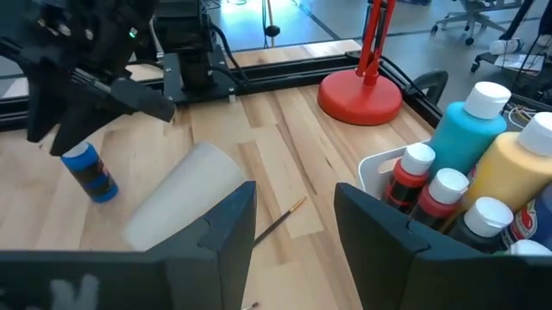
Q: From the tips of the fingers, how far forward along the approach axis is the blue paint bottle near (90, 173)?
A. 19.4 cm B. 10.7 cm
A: A.
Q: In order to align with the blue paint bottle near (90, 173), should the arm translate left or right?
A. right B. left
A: B.
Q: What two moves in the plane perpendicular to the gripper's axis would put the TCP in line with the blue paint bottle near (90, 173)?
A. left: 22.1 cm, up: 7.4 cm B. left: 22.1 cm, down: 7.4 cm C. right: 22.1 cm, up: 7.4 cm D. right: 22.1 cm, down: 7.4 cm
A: B.
